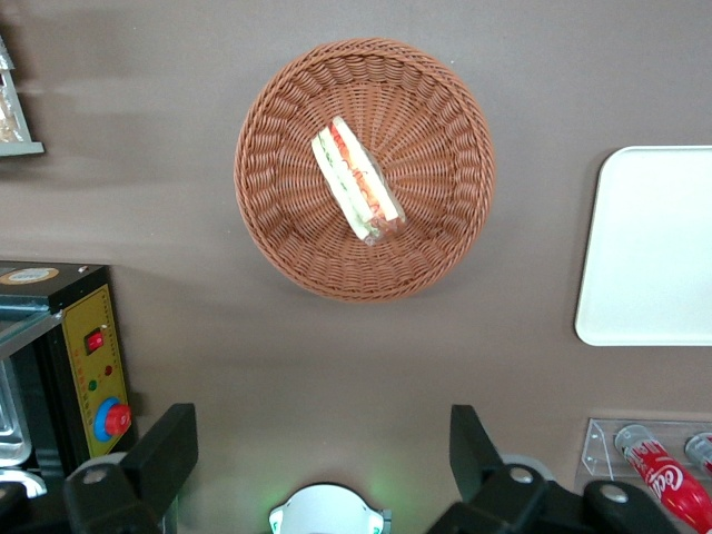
Q1. What's the distance to the round reddish-brown basket near <279, 228> from the camera position in m? Number only.
A1. 0.541

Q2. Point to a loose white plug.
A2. Loose white plug not visible

Q3. How far is the red button near <119, 419> from me, looking through this camera in m? Number only.
A3. 0.607

Q4. Length of the straight line joining the point at <67, 446> and the point at <349, 466> in m? Number only.
A4. 0.394

Q5. Can you tell how far the point at <269, 231> is from the camera in m? Number only.
A5. 0.526

Q6. What's the distance to the cream tray from the camera position in m? Number only.
A6. 0.556

